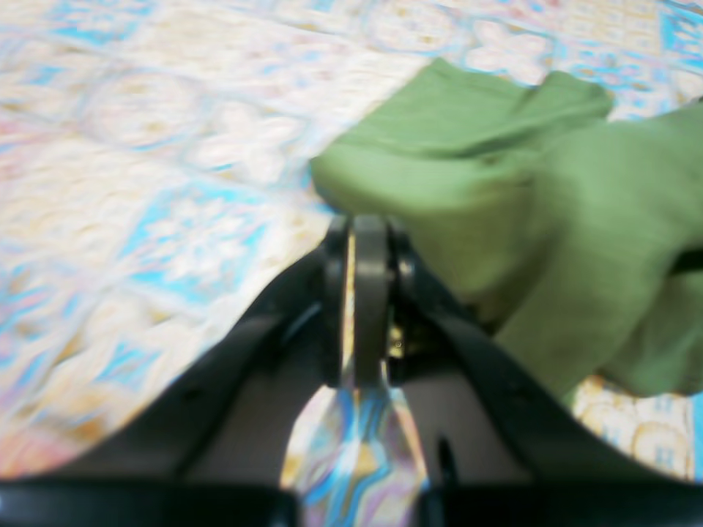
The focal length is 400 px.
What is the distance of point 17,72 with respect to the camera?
1.123ft

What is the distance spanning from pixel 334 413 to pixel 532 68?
341mm

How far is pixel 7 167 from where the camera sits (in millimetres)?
295

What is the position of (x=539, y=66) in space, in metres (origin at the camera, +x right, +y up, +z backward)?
(0.171, 0.179, -0.356)

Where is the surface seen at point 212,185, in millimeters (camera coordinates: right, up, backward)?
(-100, 56, -292)

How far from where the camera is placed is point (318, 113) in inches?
12.79

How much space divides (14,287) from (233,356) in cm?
26.3

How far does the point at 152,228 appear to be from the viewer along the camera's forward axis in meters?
0.274

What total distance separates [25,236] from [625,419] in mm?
390

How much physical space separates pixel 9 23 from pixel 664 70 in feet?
2.000

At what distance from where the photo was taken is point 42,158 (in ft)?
0.983

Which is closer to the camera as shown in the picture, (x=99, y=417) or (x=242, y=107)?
(x=99, y=417)

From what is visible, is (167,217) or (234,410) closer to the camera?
(234,410)

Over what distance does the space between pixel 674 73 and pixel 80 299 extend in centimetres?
51.9

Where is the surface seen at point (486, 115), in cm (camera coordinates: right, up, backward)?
(11.2, 12.2, -32.4)

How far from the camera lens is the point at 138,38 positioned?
36.3 centimetres

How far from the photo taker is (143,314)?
0.247m

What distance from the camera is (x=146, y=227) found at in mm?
275

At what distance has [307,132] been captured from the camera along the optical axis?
316 millimetres

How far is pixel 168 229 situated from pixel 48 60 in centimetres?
21.9

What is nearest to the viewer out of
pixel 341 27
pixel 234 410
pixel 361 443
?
pixel 234 410

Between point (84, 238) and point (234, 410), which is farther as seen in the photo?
point (84, 238)

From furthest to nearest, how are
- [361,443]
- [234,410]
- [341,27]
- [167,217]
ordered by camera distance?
1. [341,27]
2. [167,217]
3. [361,443]
4. [234,410]
